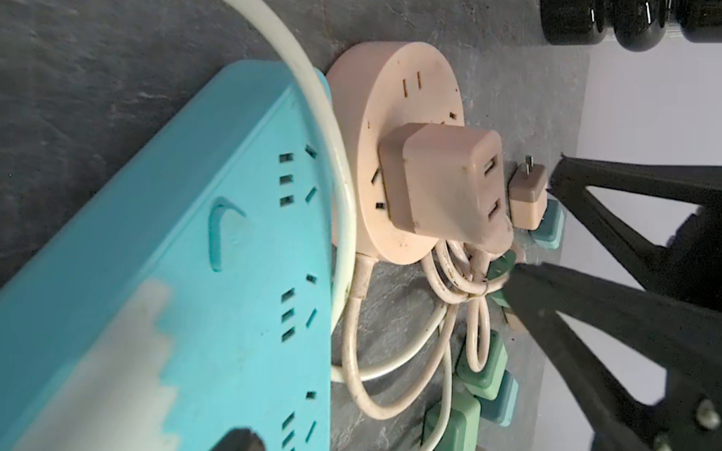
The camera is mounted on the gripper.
estimated depth of pixel 114,315	4.1 inches.
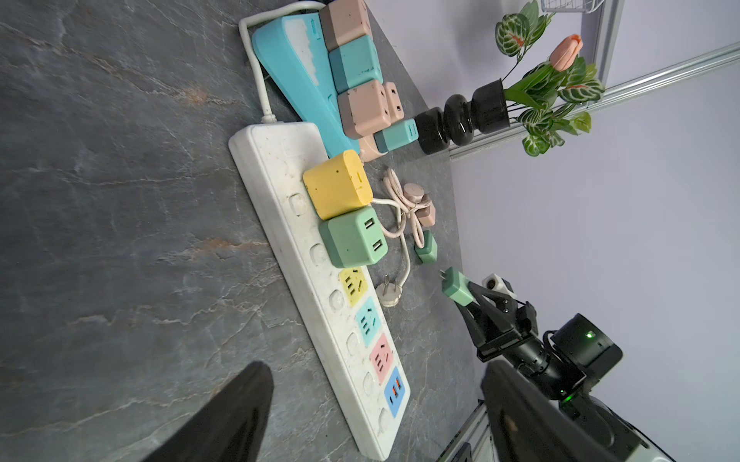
estimated depth of pixel 568,313	25.2 inches.
